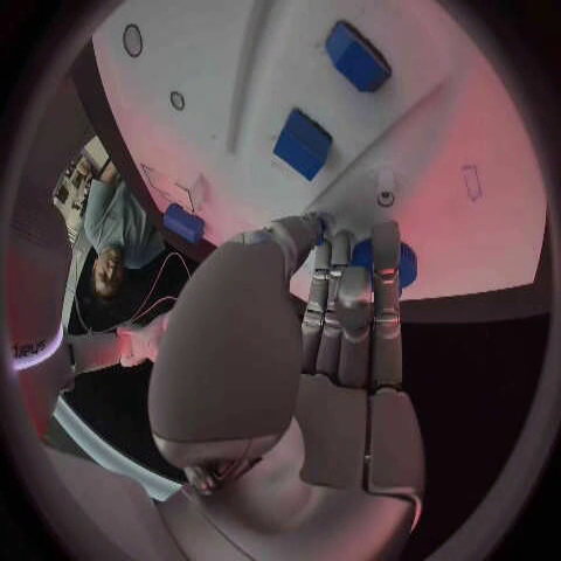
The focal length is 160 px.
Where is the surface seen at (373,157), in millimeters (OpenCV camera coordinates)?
(47, -51, 64)

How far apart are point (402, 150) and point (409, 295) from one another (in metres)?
0.147

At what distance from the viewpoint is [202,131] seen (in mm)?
79

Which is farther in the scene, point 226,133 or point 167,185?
point 167,185

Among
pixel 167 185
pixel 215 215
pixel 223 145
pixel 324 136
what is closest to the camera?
pixel 324 136

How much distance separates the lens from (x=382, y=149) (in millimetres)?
58

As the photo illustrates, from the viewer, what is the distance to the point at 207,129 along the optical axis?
0.253 ft

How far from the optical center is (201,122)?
73 millimetres

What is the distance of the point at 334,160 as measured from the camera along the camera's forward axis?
0.069 meters

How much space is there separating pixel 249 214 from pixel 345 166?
11.0 cm

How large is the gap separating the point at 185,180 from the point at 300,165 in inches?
4.88

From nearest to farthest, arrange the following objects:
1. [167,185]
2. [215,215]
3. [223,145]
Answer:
[223,145]
[167,185]
[215,215]

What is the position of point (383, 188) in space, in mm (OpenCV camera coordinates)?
(50, -37, 64)

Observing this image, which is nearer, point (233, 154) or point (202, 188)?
point (233, 154)

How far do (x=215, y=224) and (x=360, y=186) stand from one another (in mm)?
196

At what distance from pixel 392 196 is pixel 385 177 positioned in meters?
0.011

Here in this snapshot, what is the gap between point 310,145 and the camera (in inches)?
2.19

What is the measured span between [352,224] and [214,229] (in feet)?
0.661

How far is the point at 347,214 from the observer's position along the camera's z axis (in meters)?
0.104

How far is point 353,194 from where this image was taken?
0.289ft

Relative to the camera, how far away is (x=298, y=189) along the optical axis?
0.101 meters

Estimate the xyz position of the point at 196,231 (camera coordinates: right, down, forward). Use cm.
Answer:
(-12.5, -5.8, 20.9)

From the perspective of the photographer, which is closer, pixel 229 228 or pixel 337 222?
pixel 337 222
